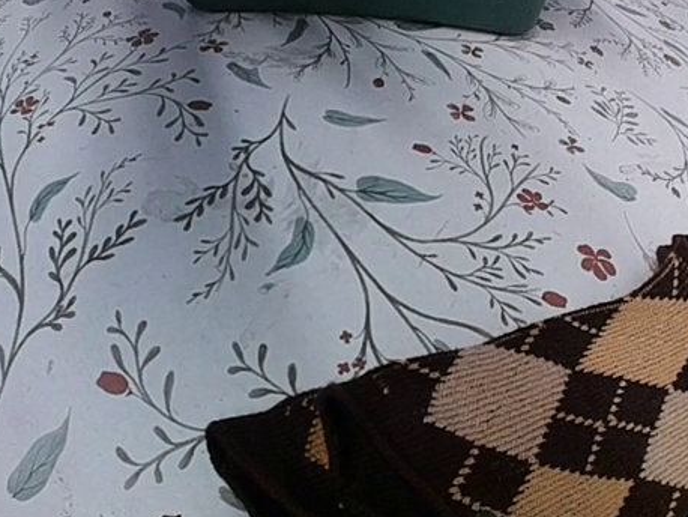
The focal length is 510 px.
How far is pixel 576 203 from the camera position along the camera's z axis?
0.20 meters

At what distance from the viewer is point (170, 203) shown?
0.18m

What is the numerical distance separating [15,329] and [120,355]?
42mm

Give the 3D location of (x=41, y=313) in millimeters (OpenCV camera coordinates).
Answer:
(-101, 18, 150)

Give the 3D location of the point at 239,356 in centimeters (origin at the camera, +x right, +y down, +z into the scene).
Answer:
(-3.1, 2.9, 14.8)

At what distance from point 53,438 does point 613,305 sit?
178 mm

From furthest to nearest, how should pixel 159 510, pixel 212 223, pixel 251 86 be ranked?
1. pixel 251 86
2. pixel 212 223
3. pixel 159 510

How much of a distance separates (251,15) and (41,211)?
0.17 m

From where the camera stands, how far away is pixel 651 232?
0.19 meters

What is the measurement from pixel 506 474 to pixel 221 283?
0.341ft

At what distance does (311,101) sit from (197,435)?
153mm

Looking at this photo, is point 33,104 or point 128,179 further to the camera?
point 33,104

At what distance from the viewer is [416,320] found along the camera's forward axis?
15.9cm

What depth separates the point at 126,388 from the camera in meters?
0.14

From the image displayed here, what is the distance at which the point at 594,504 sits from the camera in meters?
0.12

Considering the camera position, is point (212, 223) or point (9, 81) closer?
point (212, 223)

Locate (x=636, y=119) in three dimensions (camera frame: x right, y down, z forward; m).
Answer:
(0.160, -0.076, 0.242)

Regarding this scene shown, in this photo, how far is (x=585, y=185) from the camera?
8.05 inches

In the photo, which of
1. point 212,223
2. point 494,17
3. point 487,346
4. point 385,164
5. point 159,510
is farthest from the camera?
point 494,17

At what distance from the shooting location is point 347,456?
0.401 ft

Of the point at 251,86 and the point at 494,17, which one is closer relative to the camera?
the point at 251,86

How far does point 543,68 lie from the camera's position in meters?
0.26

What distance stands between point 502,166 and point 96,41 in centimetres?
23.0
